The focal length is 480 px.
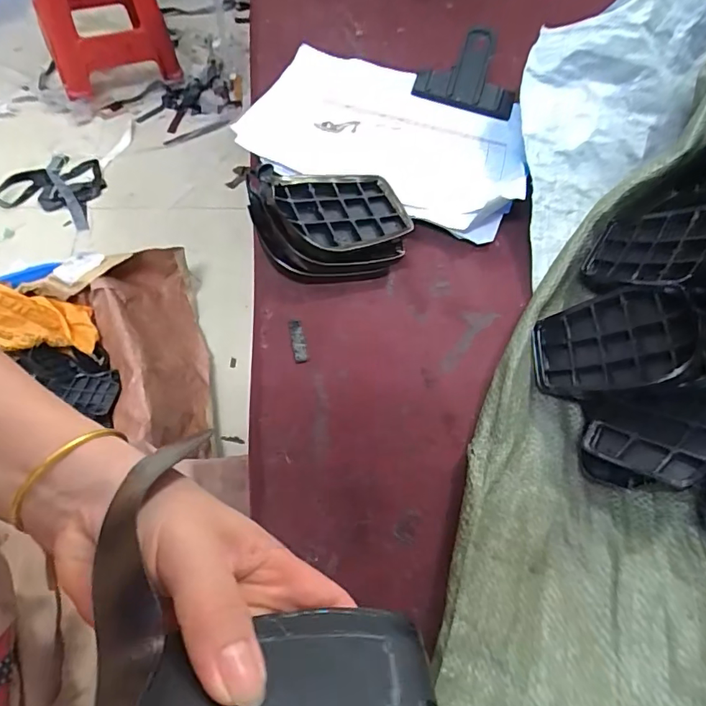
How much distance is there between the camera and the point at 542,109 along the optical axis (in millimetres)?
485

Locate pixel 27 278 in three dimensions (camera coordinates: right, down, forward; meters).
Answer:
(-0.680, -0.156, 1.008)

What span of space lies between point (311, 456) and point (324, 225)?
0.649 feet

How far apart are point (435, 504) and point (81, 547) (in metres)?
0.229

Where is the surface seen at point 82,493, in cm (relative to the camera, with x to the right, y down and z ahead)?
(-11.7, 6.1, 20.9)

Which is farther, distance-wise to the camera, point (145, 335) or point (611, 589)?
point (145, 335)

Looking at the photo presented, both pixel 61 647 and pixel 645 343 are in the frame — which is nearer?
pixel 61 647

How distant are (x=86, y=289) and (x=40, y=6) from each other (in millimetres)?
1034

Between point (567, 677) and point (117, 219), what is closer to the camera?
point (567, 677)

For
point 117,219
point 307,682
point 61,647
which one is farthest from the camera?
point 117,219

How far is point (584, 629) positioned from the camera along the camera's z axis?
31.0 cm

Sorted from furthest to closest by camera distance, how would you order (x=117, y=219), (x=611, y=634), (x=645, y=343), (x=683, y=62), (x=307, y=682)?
1. (x=117, y=219)
2. (x=683, y=62)
3. (x=645, y=343)
4. (x=611, y=634)
5. (x=307, y=682)

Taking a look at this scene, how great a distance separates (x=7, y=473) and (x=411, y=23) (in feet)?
2.344

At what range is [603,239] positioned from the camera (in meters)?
0.429

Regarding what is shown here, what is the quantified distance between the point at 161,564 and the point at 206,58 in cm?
181.1

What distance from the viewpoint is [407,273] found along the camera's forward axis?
17.44 inches

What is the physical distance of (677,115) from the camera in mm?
513

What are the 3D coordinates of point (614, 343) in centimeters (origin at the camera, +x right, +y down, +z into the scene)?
(19.4, -0.7, 35.9)

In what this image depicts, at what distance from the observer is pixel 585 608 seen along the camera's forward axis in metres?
0.316

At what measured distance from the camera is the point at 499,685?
278mm

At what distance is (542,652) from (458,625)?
60mm

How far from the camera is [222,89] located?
1.546m

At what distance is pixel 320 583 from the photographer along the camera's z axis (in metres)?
0.212
